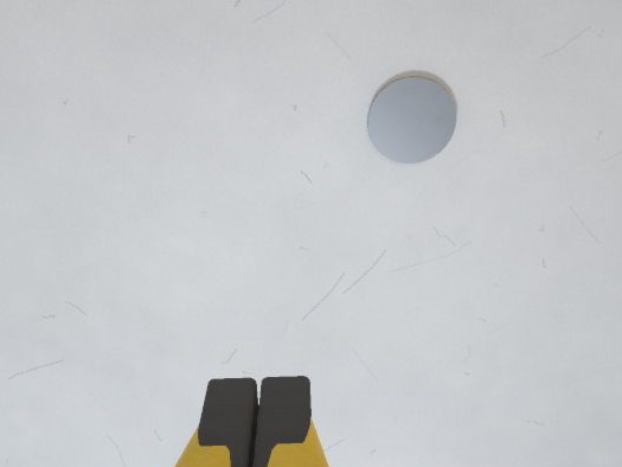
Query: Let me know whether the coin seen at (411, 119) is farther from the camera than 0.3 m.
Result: no
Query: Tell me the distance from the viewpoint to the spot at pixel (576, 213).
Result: 0.198 m
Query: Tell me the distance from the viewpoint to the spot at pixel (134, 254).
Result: 0.206 m
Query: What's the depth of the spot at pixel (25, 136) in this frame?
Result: 0.189 m
